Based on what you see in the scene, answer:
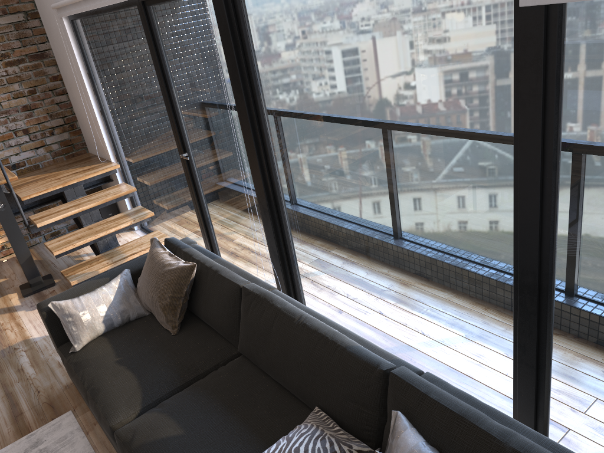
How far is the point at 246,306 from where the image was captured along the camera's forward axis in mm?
2484

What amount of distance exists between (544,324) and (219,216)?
95.3 inches

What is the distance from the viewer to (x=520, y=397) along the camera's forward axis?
2.06 meters

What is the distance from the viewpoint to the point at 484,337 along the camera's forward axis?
2128mm

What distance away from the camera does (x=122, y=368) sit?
263cm

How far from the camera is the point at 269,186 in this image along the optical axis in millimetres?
2943

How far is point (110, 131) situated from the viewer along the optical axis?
16.0 ft

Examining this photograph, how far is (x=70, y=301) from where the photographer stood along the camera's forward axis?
290 centimetres

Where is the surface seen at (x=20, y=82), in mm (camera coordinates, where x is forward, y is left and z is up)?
(5004, 2689, 1451)

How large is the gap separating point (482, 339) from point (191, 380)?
1359 mm

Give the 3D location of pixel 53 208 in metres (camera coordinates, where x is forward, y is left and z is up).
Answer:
(4.62, 2.19, 0.23)

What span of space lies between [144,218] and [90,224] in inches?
19.9

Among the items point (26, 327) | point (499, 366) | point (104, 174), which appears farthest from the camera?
point (104, 174)

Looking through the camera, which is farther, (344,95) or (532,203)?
(344,95)

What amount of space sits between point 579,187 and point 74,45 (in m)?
4.39

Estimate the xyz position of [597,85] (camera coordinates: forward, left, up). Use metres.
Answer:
(1.41, -0.80, 0.40)

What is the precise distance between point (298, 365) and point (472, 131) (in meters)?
1.14

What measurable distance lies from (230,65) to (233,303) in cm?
123

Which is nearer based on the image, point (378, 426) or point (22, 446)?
point (378, 426)

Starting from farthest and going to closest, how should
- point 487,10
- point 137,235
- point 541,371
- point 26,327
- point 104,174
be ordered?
point 137,235 → point 104,174 → point 26,327 → point 541,371 → point 487,10

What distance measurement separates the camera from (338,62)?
216 centimetres

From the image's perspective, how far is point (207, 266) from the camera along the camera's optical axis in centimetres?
282

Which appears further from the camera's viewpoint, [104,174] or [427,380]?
[104,174]
